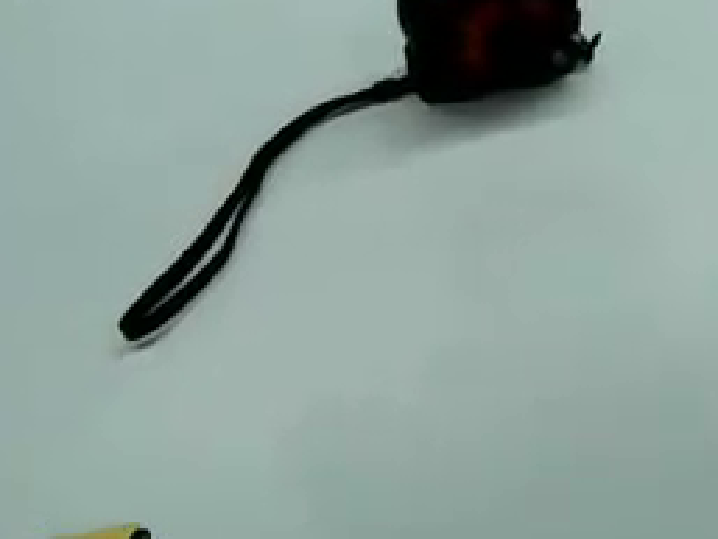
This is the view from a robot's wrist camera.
| depth difference (the point at <157, 235> farther than the point at <160, 456>) (mm) | 46 |
| the point at <504, 487> distance from viewpoint (mm) | 202 |
| the point at <227, 431> depth (mm) | 218 |
| depth at the point at <255, 409> (mm) | 222 |
| 3D dist the point at <157, 235> to the point at <160, 456> (mm) | 99 |
| measured depth of the point at <277, 451> (mm) | 214 |
| camera depth of the point at <12, 303> (mm) | 250 |
